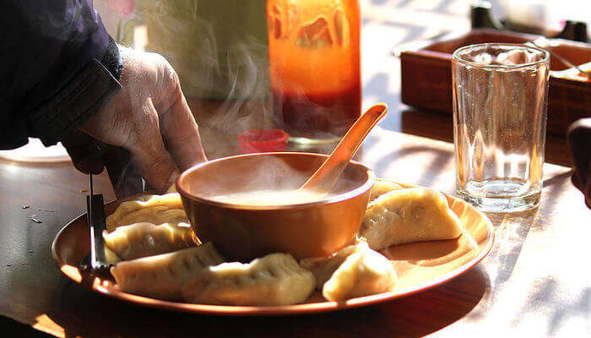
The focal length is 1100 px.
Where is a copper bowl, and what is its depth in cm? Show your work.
Position in the image: (273, 220)
Endpoints: (183, 201), (364, 209)
Apparent size = sqrt((364 - 183)^2 + (209 - 201)^2) = 181 px
Actual size: about 10.1 cm
Depth = focal length * actual size / apparent size = 1100 * 10.1 / 181 = 61.4 cm
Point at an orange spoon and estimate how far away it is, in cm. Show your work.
Position in the image: (344, 150)
Endpoints: (313, 189), (382, 103)
Apparent size = sqrt((382 - 313)^2 + (189 - 103)^2) = 110 px
Actual size: about 6.8 cm
Depth = focal length * actual size / apparent size = 1100 * 6.8 / 110 = 68.0 cm
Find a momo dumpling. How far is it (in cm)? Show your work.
Position in the image: (252, 282)
Endpoints: (182, 291), (312, 277)
Apparent size = sqrt((312 - 182)^2 + (291 - 277)^2) = 131 px
Actual size: about 6.9 cm
Depth = focal length * actual size / apparent size = 1100 * 6.9 / 131 = 57.9 cm
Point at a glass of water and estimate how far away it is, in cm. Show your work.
Position in the image: (499, 124)
Endpoints: (499, 45), (501, 210)
Apparent size = sqrt((501 - 499)^2 + (210 - 45)^2) = 165 px
Actual size: about 11.3 cm
Depth = focal length * actual size / apparent size = 1100 * 11.3 / 165 = 75.3 cm
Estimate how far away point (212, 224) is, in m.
0.613
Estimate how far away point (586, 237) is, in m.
0.689
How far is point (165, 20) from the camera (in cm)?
97.7
